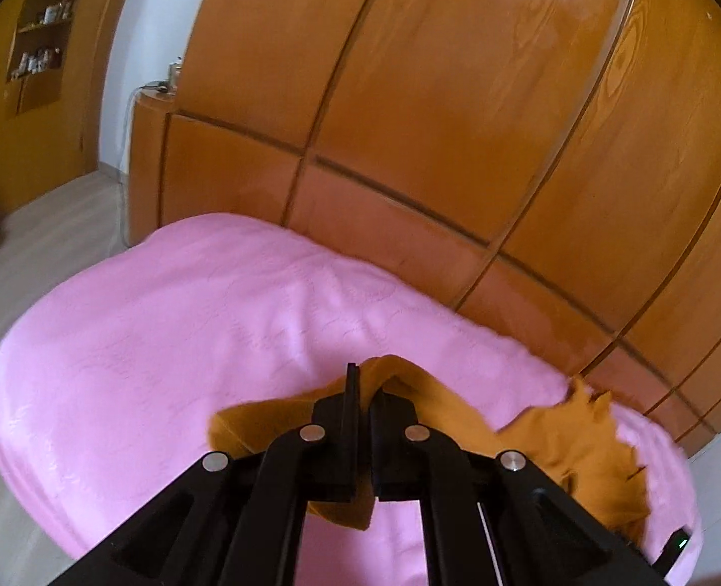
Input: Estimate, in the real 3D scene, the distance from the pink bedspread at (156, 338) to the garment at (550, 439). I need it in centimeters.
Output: 53.3 centimeters or so.
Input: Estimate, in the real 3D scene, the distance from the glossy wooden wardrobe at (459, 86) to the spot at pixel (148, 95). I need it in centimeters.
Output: 73.0 centimeters or so.
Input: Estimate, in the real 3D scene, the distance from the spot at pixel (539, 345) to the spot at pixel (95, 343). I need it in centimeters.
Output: 78.2 centimeters or so.
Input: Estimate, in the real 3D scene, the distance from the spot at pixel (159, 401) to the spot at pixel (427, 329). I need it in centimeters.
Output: 39.0 centimeters or so.
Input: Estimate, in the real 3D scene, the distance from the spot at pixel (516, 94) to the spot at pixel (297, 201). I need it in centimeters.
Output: 45.2 centimeters or so.
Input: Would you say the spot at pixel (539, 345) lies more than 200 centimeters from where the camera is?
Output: No.
